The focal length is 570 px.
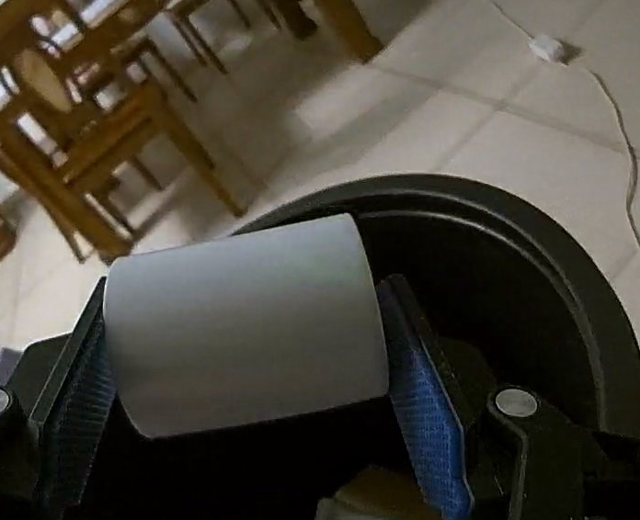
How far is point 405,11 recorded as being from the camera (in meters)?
2.218

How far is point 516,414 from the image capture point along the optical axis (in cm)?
8.2

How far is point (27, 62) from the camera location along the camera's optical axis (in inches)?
53.55

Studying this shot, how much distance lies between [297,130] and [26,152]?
37.84 inches

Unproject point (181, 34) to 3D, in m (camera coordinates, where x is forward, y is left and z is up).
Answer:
(3.010, 0.785, 1.289)

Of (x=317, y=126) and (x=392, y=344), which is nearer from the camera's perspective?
(x=392, y=344)

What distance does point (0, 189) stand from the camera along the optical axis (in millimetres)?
3134

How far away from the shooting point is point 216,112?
2577 mm

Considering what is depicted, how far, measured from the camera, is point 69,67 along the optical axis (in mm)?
1450

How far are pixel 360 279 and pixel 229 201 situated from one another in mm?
1758

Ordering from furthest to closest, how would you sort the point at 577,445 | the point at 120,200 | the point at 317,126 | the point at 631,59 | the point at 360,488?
the point at 120,200
the point at 317,126
the point at 631,59
the point at 360,488
the point at 577,445

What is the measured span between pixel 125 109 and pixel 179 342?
1.720 m

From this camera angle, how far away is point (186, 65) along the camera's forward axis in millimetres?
3213

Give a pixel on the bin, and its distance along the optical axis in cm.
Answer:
(564, 262), 20.3 cm

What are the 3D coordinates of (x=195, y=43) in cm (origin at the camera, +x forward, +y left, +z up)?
(307.5, 71.5, 125.2)

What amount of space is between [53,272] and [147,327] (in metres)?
2.547

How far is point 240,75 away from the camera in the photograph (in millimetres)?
2761

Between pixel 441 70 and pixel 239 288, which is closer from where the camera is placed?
pixel 239 288
